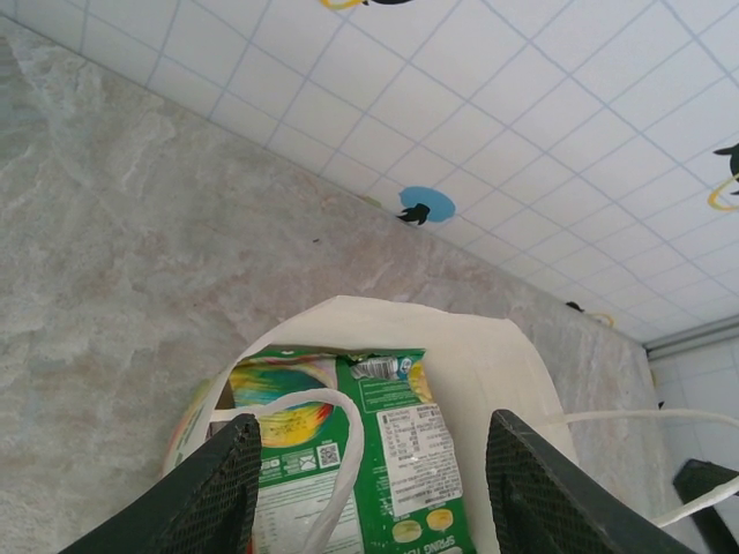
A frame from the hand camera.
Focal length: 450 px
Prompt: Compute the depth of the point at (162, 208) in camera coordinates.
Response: 45.6cm

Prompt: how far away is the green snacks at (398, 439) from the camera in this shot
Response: 27.4cm

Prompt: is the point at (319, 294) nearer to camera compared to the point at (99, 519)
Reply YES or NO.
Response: NO

